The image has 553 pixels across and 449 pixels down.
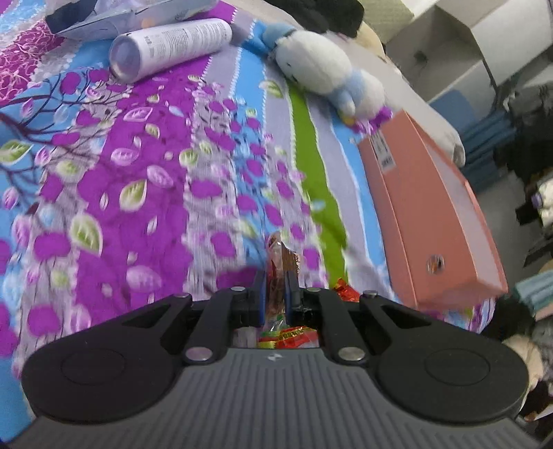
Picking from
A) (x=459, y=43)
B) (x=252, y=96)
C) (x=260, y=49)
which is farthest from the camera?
(x=459, y=43)

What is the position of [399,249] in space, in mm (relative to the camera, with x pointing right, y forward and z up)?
(168, 326, -44)

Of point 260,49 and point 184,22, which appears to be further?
point 260,49

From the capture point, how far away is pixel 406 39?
1.58 meters

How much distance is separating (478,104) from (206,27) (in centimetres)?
252.1

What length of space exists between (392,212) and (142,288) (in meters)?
0.33

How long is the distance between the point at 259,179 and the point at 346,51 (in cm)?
66.9

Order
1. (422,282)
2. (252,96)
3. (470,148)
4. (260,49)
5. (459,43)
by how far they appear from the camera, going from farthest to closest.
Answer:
(470,148)
(459,43)
(260,49)
(252,96)
(422,282)

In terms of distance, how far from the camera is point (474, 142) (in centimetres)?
195.7

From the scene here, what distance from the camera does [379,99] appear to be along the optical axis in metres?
0.43

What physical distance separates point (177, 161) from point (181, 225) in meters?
0.06

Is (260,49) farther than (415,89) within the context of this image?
No

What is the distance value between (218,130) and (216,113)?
0.093ft

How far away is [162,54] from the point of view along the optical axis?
0.724 ft

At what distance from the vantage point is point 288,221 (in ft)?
0.85

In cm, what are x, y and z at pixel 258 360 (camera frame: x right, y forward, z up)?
(-0.4, 5.8, -3.6)

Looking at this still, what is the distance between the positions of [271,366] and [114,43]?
0.31m

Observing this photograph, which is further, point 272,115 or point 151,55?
point 272,115

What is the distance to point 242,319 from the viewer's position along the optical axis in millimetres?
96

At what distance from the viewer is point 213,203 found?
21.1 cm

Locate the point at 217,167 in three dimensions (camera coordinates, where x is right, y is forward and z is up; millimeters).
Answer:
(-54, 234, 46)

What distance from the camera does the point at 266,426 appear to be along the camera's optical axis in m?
0.04

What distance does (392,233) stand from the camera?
34.4 centimetres
